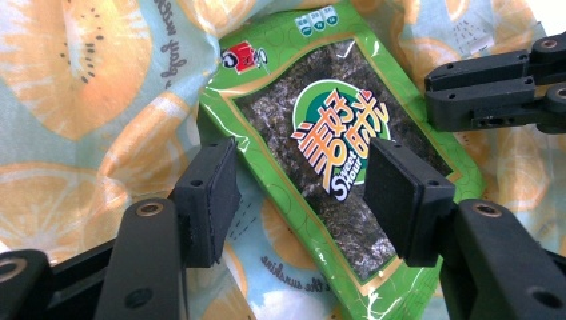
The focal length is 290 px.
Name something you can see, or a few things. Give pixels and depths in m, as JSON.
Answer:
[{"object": "seaweed packet", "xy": [334, 134], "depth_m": 0.127}]

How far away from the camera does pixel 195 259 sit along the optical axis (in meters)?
0.07

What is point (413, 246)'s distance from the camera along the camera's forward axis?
0.251ft

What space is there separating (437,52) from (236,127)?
114mm

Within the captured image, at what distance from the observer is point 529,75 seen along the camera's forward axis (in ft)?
0.44

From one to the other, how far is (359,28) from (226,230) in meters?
0.12

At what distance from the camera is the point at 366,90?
14.2cm

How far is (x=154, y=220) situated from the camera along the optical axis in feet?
0.21

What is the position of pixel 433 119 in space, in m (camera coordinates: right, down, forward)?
(0.076, -0.021, 0.146)

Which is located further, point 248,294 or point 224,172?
point 248,294

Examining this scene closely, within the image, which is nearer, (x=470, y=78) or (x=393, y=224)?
(x=393, y=224)

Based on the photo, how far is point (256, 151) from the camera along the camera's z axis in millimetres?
107

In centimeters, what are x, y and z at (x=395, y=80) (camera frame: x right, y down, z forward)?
(5.8, -4.1, 15.0)

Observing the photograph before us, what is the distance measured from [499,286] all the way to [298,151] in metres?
0.08

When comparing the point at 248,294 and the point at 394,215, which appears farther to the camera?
the point at 248,294

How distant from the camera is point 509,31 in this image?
147 millimetres

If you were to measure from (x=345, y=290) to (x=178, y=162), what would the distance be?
0.236 ft

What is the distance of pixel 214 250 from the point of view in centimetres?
7.6
